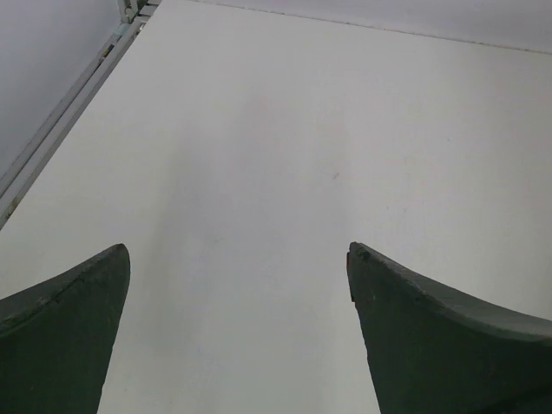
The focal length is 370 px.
Prompt: How far does the point at (204,193) lie from the point of view of this shot? Answer in m. No need to be exact. Tell me briefly.
Response: It's about 0.30 metres away.

Prompt: between the point at (347,78) and the point at (145,310) which is further from camera
Tell me briefly.
Response: I think the point at (347,78).

Prompt: Is the point at (412,45) set back farther from the camera than the point at (7,306)?
Response: yes

